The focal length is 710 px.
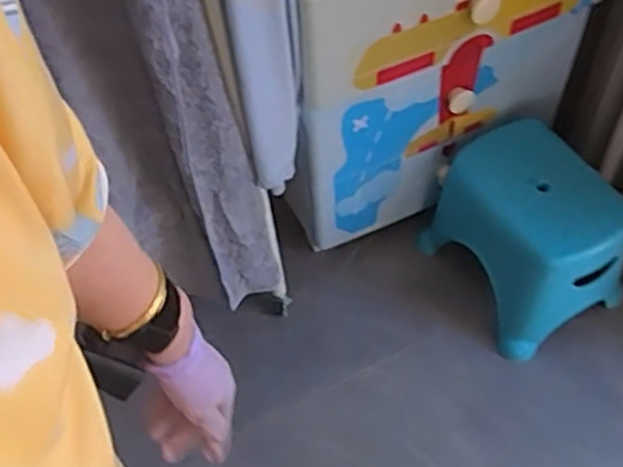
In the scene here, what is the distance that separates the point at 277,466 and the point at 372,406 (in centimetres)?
24.3

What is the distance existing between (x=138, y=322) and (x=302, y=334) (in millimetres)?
1067

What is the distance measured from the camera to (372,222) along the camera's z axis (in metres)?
1.573

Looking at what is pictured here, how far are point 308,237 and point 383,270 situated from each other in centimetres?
18.7

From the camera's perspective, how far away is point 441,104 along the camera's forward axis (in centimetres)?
133.2

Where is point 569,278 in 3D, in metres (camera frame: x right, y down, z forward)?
(0.462, 0.080, 1.260)

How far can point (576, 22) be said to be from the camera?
52.68 inches

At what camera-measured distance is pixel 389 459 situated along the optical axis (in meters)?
1.330

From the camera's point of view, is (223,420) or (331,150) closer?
(223,420)

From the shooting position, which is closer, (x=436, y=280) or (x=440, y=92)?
(x=440, y=92)

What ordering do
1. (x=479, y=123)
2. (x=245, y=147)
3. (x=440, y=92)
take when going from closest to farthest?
(x=245, y=147), (x=440, y=92), (x=479, y=123)

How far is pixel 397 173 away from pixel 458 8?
40.7 cm

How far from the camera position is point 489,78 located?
1.341m

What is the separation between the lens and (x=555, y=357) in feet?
4.821

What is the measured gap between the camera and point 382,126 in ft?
4.322

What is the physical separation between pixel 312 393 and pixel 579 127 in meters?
0.839

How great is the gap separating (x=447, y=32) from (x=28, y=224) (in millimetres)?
1023

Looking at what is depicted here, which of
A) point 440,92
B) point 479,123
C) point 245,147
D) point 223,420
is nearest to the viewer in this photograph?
point 223,420

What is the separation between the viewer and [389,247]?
1.620 metres

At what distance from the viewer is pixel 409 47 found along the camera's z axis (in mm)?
1150

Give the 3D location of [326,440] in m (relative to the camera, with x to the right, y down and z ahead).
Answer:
(0.029, 0.402, 1.376)

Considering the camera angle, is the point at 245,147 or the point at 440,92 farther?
the point at 440,92

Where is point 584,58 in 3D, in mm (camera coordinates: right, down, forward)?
(586, -378, 1516)
